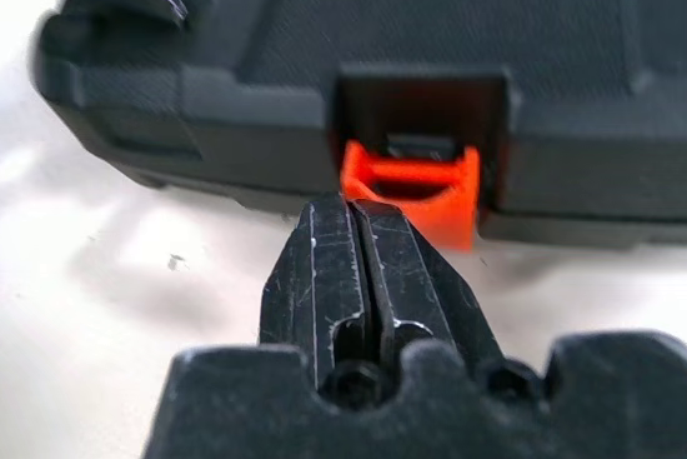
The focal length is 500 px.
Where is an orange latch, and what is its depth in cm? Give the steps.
Location: (449, 216)
Opposite edges: (342, 190), (476, 199)
Apparent size = sqrt((476 - 342)**2 + (199 - 190)**2) = 134 px
Physical size ~ 3.2 cm
Depth = focal length * physical size / apparent size = 500 * 3.2 / 134 = 11.9 cm
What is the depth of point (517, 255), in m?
0.147
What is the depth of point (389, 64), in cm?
11.5
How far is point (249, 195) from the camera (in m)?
0.162
